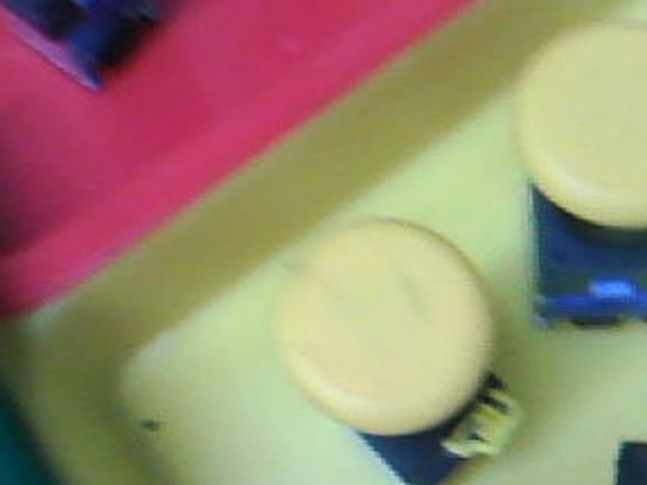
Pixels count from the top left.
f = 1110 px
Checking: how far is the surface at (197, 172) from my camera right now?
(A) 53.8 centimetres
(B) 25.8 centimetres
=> (B)
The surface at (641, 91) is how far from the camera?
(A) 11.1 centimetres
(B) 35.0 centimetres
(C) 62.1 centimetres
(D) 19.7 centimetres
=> (D)
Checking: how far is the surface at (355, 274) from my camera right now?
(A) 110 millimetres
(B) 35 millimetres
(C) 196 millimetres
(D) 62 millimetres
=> (C)
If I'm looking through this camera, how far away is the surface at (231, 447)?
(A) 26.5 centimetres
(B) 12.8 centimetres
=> (A)
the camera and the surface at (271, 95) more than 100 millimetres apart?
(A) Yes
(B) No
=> (A)
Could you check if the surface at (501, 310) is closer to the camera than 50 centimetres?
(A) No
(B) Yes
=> (B)
